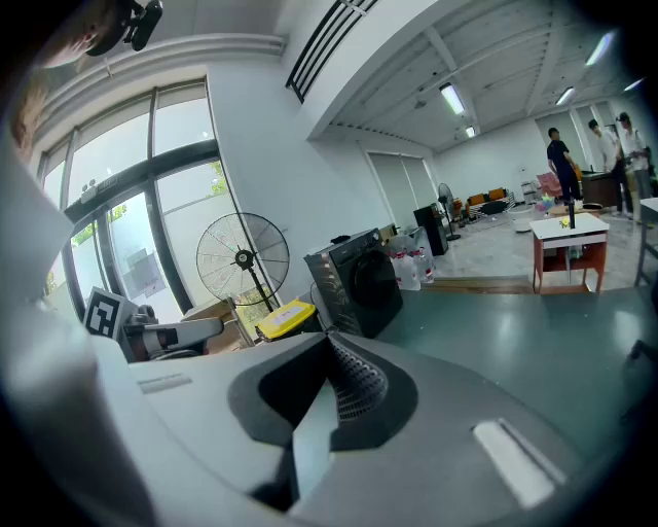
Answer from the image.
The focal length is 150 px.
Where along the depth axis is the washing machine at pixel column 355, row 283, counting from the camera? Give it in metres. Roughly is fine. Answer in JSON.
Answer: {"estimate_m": 1.2}
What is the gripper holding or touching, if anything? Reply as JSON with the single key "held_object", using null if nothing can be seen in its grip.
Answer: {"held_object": null}
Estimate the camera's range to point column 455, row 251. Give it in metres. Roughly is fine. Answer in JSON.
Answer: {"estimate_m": 2.7}
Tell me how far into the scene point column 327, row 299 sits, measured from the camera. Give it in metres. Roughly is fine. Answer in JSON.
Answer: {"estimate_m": 1.5}
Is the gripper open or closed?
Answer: It's hard to tell
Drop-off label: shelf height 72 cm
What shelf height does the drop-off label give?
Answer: 72 cm
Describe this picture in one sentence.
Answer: A wide-angle view from a gripper shows a bright white room with tall windows, a large fan, a dark front-loading machine, a green surface and a few people standing in the background.
